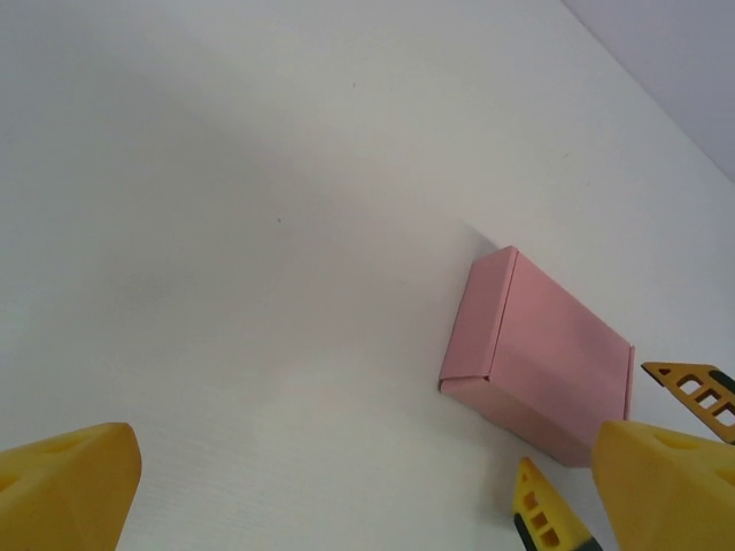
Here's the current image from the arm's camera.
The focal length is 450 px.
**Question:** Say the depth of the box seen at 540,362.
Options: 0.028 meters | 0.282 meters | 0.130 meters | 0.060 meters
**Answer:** 0.282 meters

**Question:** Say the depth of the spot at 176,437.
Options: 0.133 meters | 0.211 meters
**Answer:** 0.211 meters

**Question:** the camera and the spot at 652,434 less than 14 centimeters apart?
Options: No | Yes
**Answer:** Yes

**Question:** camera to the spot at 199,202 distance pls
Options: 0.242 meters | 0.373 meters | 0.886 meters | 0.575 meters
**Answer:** 0.242 meters

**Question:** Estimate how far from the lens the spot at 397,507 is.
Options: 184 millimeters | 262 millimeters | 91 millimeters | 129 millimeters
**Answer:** 262 millimeters

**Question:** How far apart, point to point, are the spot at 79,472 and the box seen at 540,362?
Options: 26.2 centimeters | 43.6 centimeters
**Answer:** 26.2 centimeters

